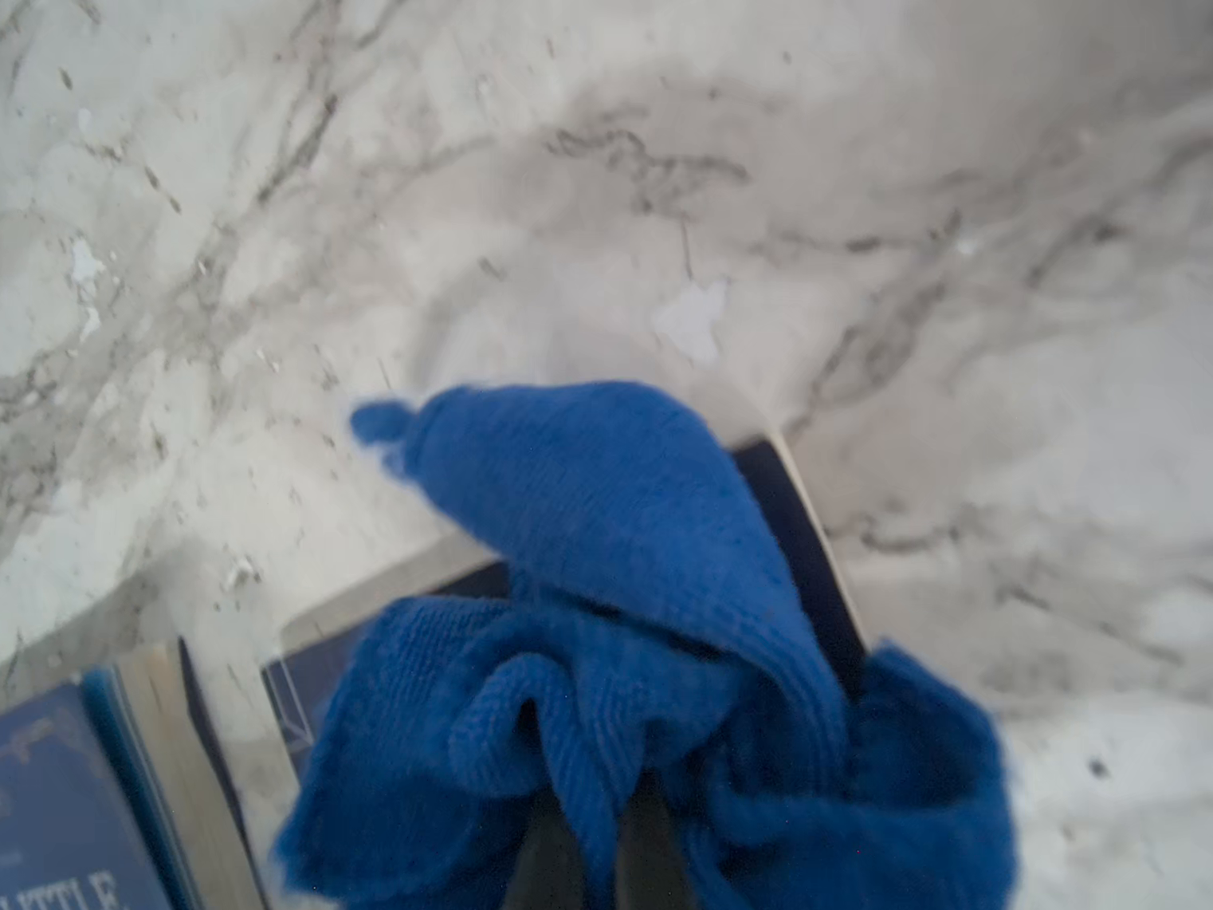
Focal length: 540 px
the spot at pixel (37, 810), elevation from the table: 0.7 inches
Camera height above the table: 4.3 inches
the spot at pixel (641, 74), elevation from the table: 0.0 inches
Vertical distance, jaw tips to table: 0.8 inches
